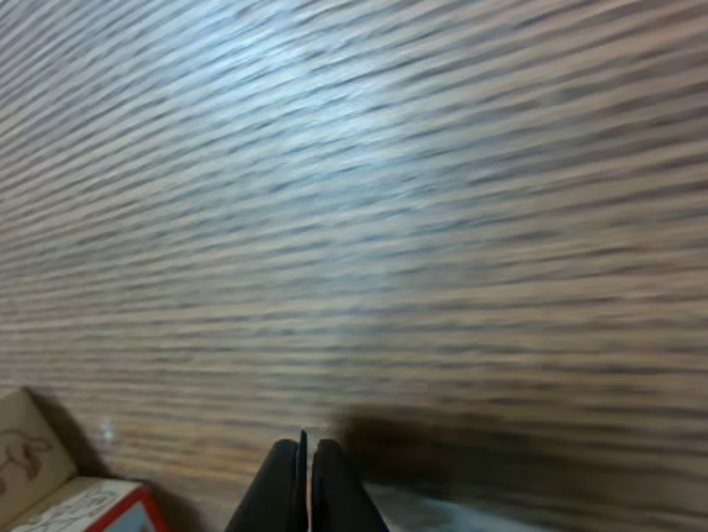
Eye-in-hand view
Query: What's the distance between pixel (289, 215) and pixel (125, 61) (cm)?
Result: 3.9 cm
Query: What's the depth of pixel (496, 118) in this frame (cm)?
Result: 6.7 cm
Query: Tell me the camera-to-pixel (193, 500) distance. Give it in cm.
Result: 12.8 cm
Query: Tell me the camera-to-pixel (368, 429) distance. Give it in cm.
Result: 9.4 cm
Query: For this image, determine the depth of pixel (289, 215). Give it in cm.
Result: 8.7 cm
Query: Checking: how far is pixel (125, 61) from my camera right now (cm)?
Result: 9.2 cm
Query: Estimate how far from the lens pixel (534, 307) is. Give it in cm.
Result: 7.3 cm
